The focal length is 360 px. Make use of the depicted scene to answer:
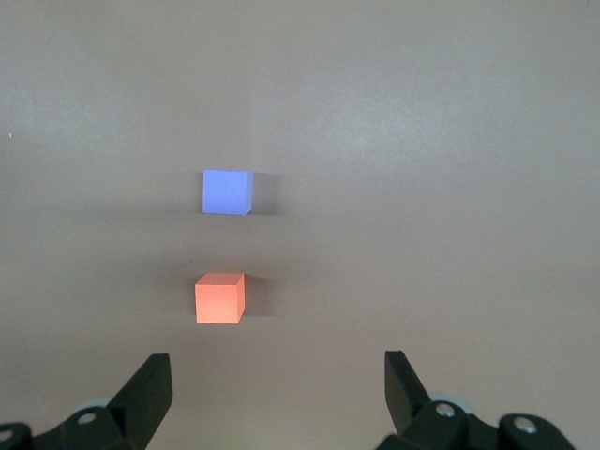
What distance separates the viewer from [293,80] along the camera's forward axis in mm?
526

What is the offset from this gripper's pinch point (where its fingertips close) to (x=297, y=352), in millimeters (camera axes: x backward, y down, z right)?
(-446, 151, 3)

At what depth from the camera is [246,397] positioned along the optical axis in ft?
2.061

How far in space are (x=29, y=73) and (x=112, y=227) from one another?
0.252 m

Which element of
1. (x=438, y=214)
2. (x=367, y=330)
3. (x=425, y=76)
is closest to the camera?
(x=425, y=76)

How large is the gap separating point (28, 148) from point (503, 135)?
719mm

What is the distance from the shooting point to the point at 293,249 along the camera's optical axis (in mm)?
575

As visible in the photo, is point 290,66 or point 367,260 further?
point 367,260

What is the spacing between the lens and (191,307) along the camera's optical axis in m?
0.597

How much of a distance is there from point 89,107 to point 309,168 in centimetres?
34.2

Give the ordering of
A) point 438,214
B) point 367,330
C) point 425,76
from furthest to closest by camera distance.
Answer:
1. point 367,330
2. point 438,214
3. point 425,76

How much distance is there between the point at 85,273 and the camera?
0.589 metres

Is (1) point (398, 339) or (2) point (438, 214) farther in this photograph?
(1) point (398, 339)

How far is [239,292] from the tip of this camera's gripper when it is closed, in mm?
399

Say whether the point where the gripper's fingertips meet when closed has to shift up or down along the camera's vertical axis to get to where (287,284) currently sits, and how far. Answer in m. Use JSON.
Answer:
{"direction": "down", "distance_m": 0.034}

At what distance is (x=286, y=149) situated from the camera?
0.545m

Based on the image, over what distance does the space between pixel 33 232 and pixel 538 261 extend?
2.645 ft

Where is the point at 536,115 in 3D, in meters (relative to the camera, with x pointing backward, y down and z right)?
(-0.528, -0.163, 0.344)

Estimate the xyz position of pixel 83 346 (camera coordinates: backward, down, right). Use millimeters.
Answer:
(-613, 205, -373)

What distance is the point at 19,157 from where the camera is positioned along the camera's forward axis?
21.77 inches

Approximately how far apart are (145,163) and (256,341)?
0.336 meters

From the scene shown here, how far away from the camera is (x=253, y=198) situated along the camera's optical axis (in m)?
0.561

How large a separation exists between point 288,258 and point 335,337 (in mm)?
157

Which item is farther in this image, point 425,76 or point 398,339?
point 398,339

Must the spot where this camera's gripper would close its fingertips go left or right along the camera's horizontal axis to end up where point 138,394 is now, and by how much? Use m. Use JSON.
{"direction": "left", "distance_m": 0.043}

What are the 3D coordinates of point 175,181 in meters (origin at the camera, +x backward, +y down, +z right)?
(-0.557, -0.069, -0.195)

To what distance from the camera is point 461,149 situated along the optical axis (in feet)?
1.770
